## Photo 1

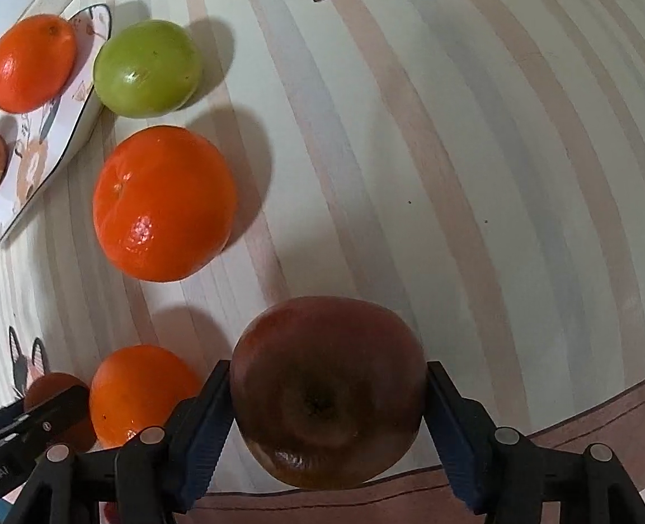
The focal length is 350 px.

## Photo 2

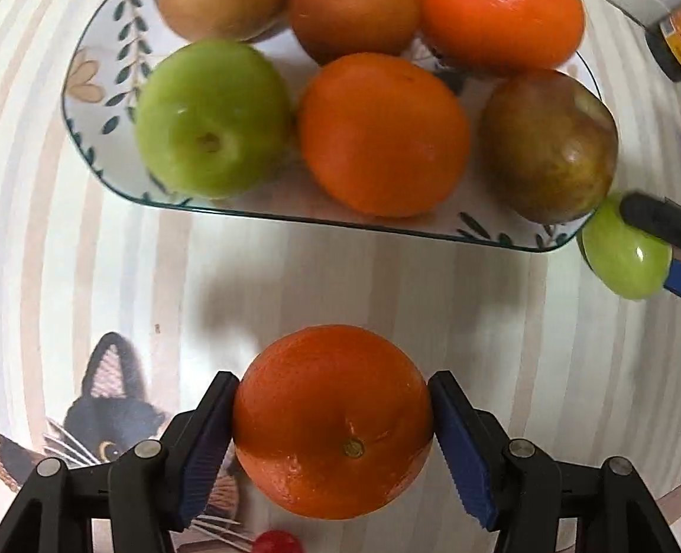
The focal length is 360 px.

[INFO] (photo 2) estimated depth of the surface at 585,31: 190 millimeters
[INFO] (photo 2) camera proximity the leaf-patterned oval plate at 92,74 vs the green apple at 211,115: the green apple
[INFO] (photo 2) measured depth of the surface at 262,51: 146 millimeters
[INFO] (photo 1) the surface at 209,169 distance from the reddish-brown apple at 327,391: 87 millimeters
